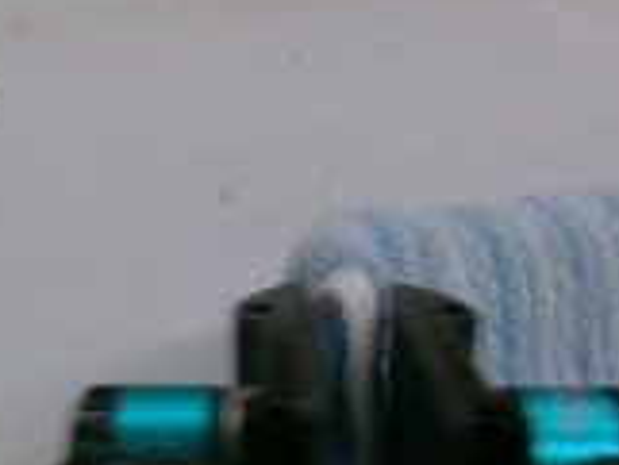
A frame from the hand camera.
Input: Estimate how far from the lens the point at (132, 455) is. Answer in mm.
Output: 73 mm from the camera.
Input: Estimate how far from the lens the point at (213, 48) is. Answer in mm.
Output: 221 mm from the camera.
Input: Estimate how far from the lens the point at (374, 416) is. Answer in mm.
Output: 97 mm from the camera.
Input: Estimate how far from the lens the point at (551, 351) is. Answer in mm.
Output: 168 mm from the camera.
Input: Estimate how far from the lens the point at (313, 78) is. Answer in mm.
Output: 221 mm from the camera.
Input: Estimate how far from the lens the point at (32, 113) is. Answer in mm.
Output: 185 mm from the camera.
